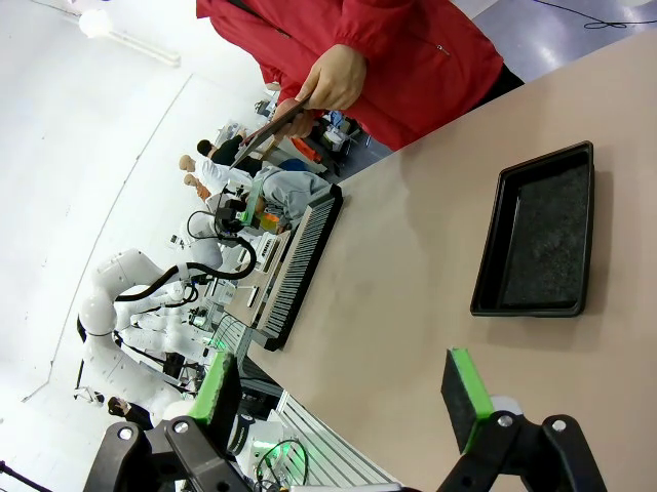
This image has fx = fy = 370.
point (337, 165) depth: 14.3 feet
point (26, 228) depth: 13.1 feet
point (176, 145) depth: 16.9 feet
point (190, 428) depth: 0.3 feet
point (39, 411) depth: 10.5 feet
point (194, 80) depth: 17.3 feet
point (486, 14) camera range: 8.2 feet
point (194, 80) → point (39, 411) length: 17.6 feet
